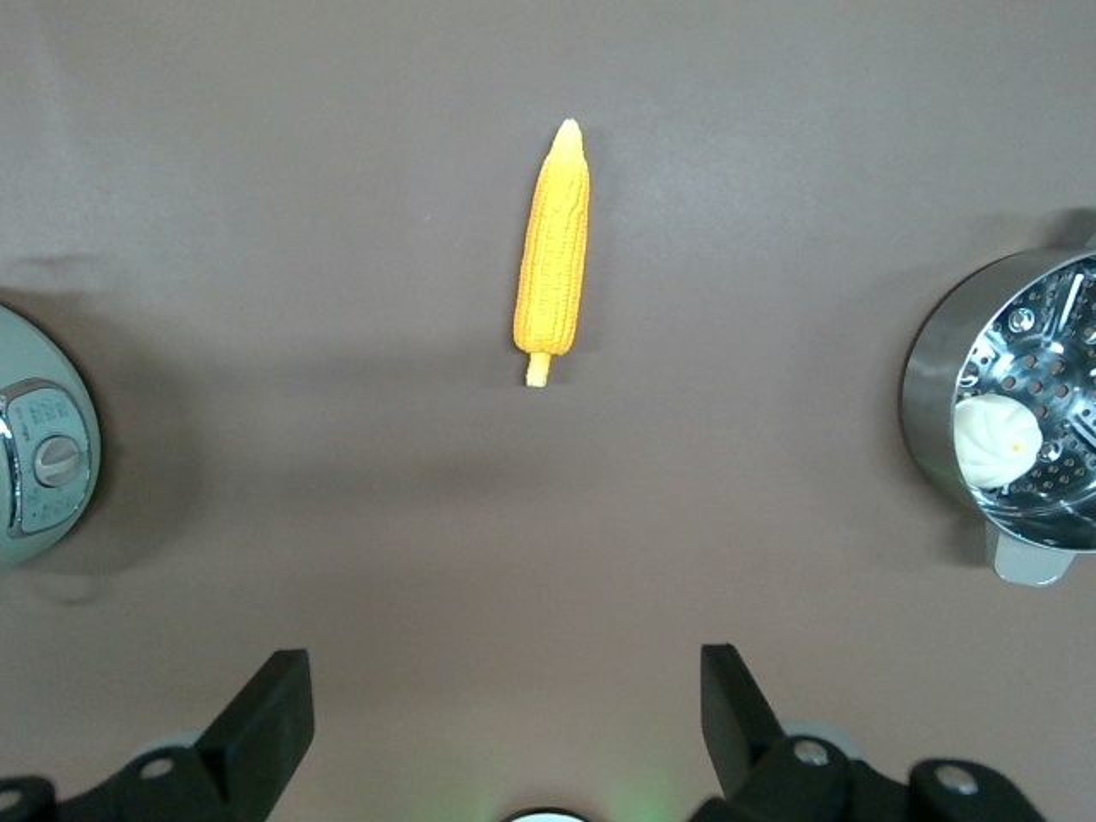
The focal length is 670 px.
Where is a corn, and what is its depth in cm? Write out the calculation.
Location: (550, 286)
Opposite edges: (537, 385), (571, 120)
Size in the image = √((571 - 537)² + (385 - 120)²) = 267 px
Real size ≈ 20.7 cm
Distance = focal length · real size / size in the image = 670 · 20.7 / 267 = 51.9 cm
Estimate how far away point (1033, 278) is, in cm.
47.8
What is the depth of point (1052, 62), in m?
0.508
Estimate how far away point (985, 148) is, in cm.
52.3
